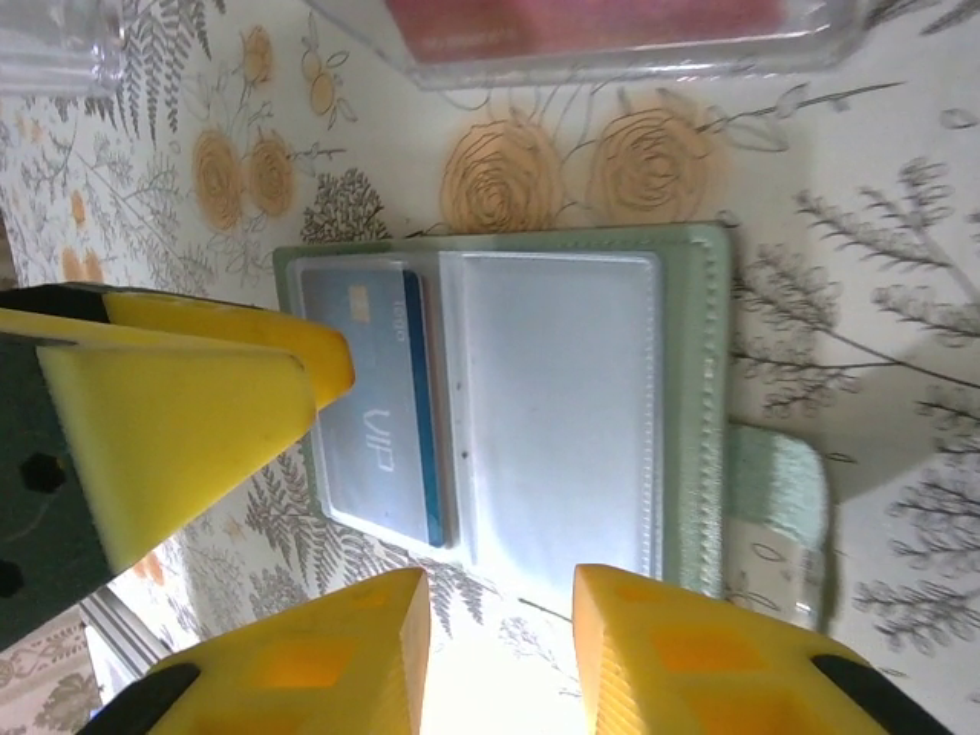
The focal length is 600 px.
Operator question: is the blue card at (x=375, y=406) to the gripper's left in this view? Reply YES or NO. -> YES
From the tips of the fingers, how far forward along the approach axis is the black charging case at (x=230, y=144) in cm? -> I can't spot any black charging case.
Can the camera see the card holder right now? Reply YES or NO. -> YES
